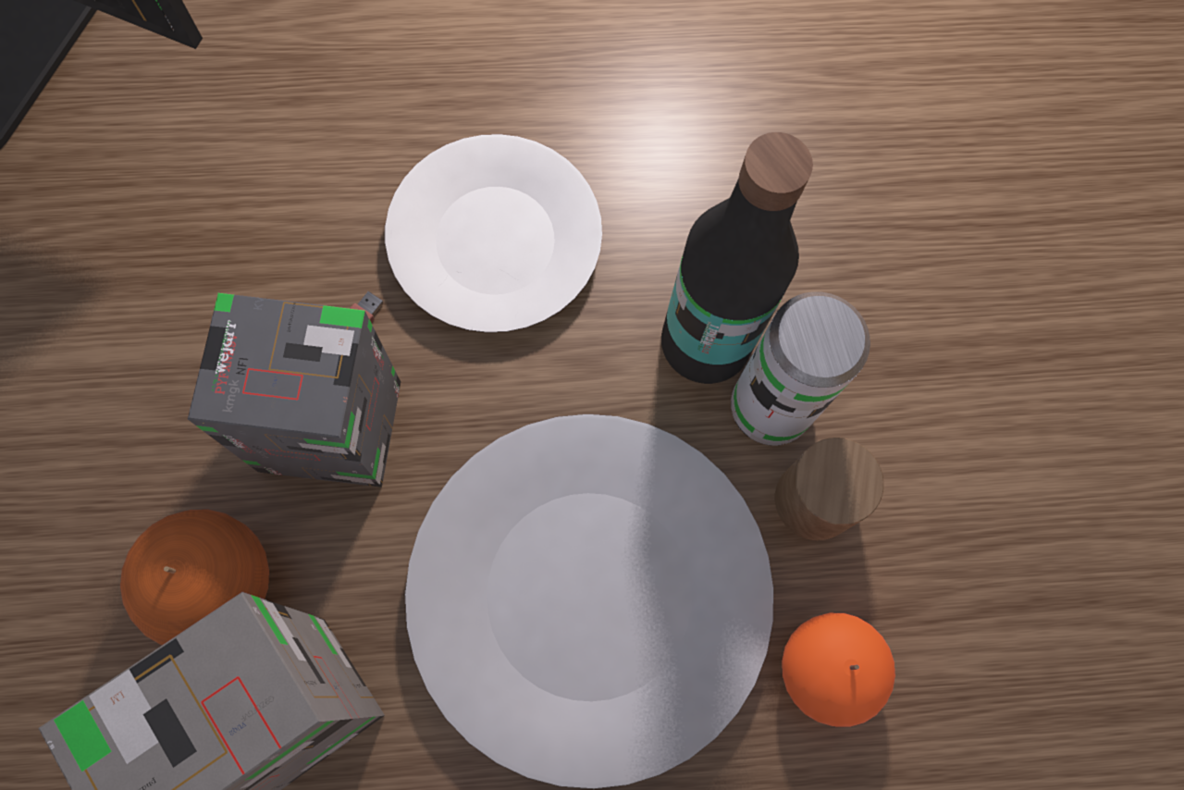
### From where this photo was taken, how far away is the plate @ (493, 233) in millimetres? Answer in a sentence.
The plate @ (493, 233) has a depth from the camera of 679 mm.

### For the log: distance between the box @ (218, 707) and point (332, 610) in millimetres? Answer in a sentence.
Between the box @ (218, 707) and point (332, 610), the distance is 174 mm.

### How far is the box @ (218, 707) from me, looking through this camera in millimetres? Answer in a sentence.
Measured from the camera, the box @ (218, 707) is 435 mm away.

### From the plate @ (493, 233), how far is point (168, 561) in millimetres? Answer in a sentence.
Point (168, 561) lies at a distance from the plate @ (493, 233) of about 289 mm.

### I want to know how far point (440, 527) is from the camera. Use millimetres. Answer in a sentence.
Seen from the camera, point (440, 527) lies at a depth of 608 mm.

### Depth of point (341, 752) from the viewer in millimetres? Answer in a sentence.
Seen from the camera, point (341, 752) lies at a depth of 586 mm.

